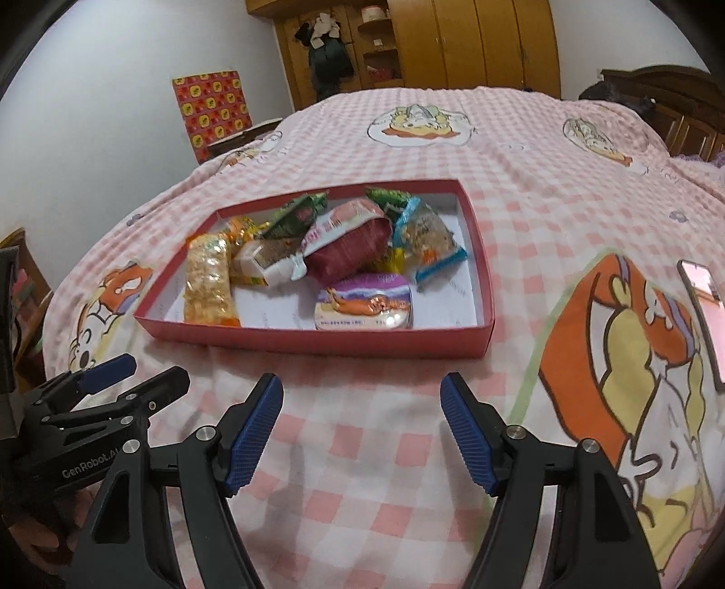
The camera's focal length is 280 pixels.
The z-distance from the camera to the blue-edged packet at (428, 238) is 17.6 centimetres.
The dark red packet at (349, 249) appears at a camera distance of 16.7 centimetres.
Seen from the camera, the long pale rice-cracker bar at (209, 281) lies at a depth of 19.3 centimetres.
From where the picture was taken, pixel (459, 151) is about 42.7 centimetres away.
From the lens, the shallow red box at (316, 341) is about 15.0 centimetres away.
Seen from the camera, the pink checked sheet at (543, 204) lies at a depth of 22.8 centimetres.
